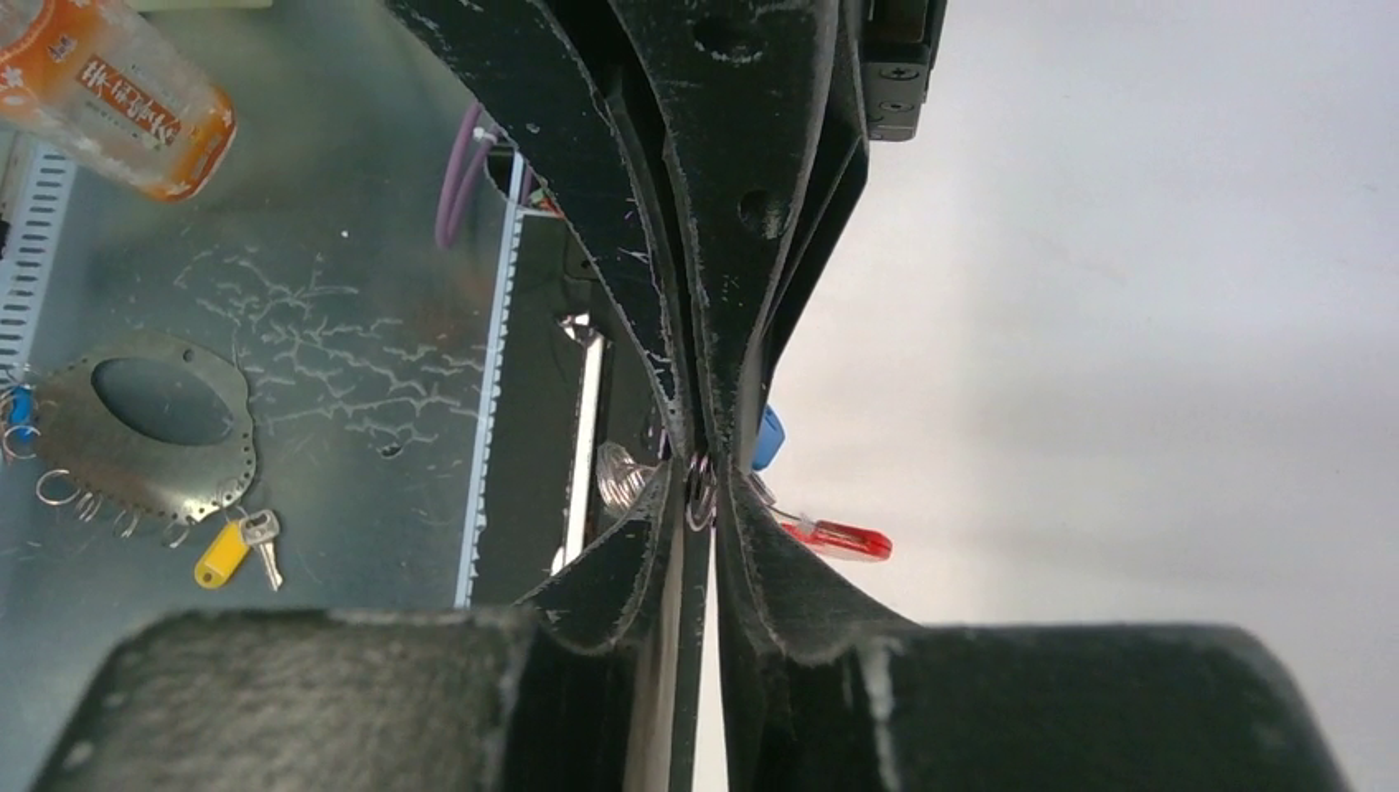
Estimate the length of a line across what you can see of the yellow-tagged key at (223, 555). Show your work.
Real size ≈ 4.2 cm
Endpoints: (201, 586), (240, 534)
Apparent size = sqrt((240 - 201)^2 + (586 - 534)^2) = 65 px
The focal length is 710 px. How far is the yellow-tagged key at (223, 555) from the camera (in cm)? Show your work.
Depth = focal length * real size / apparent size = 710 * 4.2 / 65 = 45.9 cm
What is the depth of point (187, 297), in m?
0.505
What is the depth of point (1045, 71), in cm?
52.6
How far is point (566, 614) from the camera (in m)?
0.074
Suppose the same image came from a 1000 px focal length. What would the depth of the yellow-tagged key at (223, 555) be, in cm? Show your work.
Depth = focal length * real size / apparent size = 1000 * 4.2 / 65 = 64.6 cm
